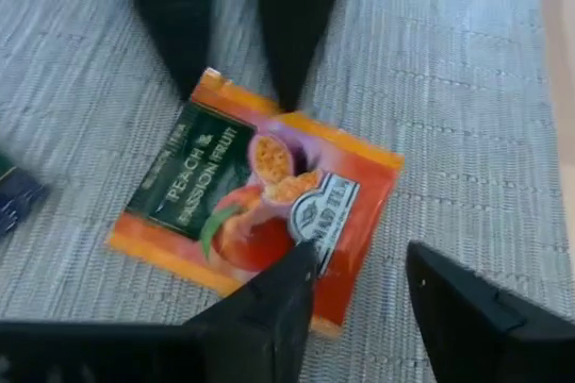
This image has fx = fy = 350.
(1) The dark sachet at (0, 197) stays put; if you carried the orange peach-and-passion-fruit tea sachet at (258, 197) there, would you move it right or left across the image?
Solution: left
(2) Should the gripper move up or down in the image if it needs to get away from the dark sachet at (0, 197)?
Solution: down
